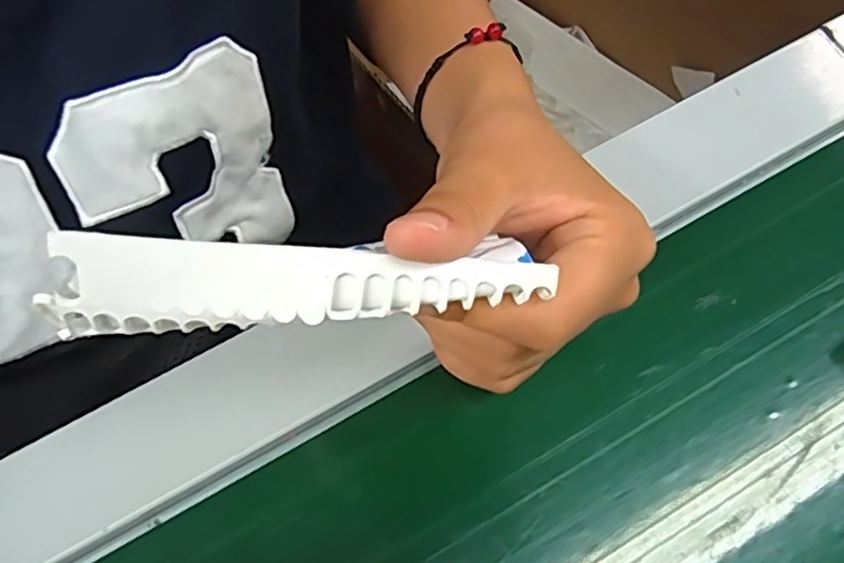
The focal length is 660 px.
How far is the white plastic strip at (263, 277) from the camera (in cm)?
14.3
